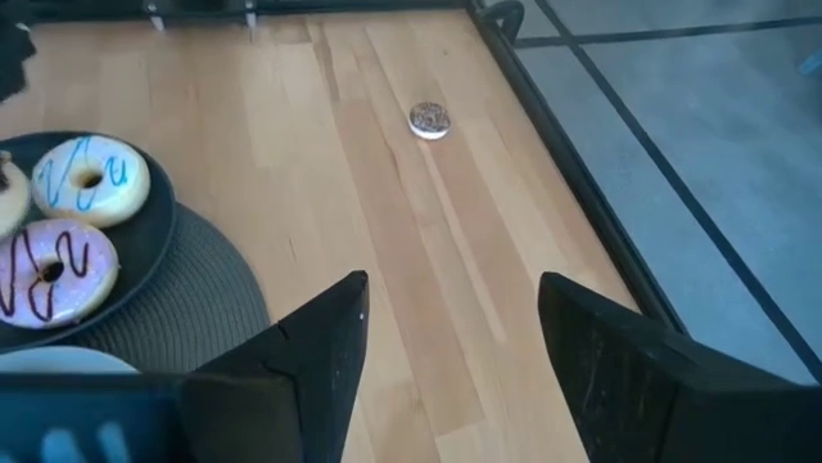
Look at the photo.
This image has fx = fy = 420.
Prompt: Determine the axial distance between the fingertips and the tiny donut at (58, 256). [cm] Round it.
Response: 18

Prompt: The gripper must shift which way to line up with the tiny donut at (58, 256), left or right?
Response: left

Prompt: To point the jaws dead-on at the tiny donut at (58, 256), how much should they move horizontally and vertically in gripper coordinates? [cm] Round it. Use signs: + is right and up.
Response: (-27, -7)

